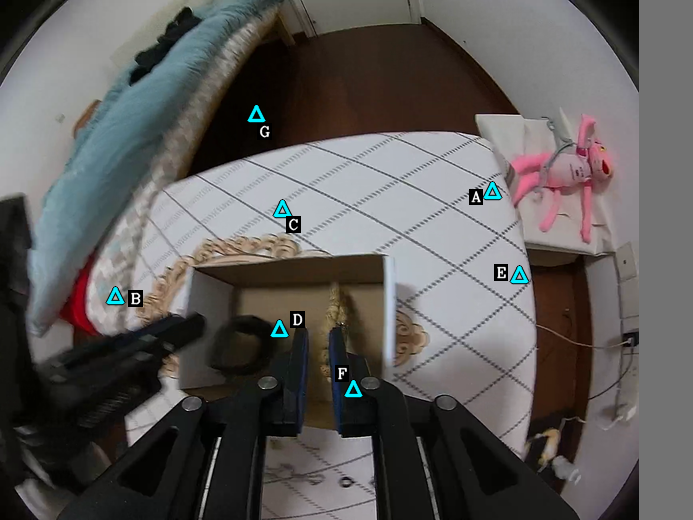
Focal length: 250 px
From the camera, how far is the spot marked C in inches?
11.0

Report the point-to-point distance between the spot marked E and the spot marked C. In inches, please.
10.5

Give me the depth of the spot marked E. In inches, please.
7.0

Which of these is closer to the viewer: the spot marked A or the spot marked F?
spot marked F

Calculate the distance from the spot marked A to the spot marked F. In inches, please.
10.1

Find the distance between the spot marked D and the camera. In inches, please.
9.3

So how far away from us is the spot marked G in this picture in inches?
41.4

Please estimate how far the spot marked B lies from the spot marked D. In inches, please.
14.3

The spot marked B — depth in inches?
13.7

